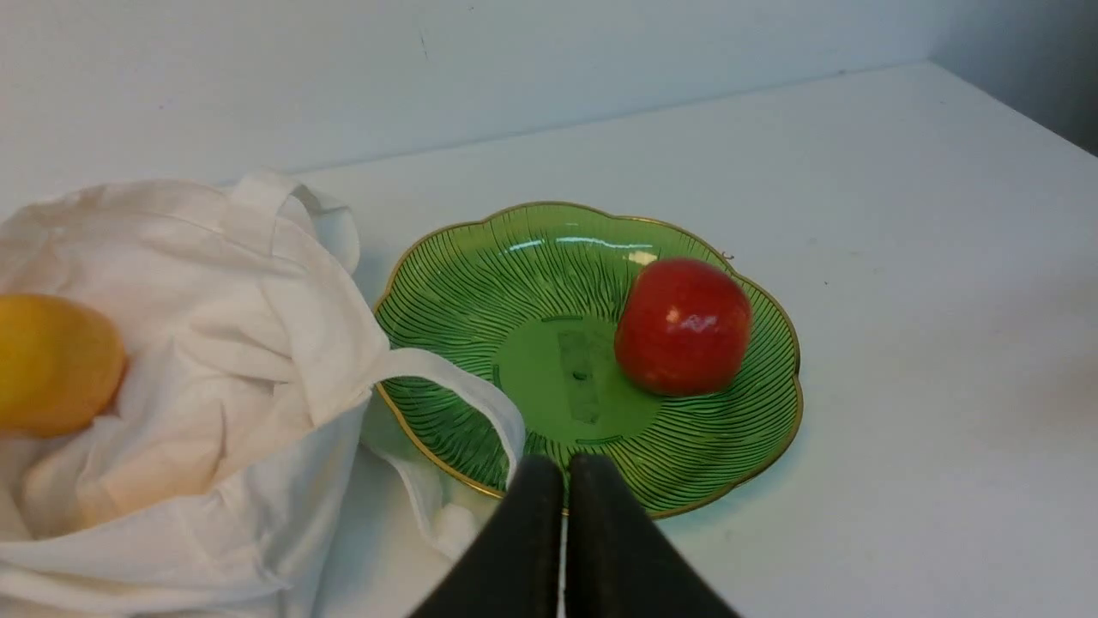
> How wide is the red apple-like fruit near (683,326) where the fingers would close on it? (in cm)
7.0 cm.
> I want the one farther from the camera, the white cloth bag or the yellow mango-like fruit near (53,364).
The white cloth bag.
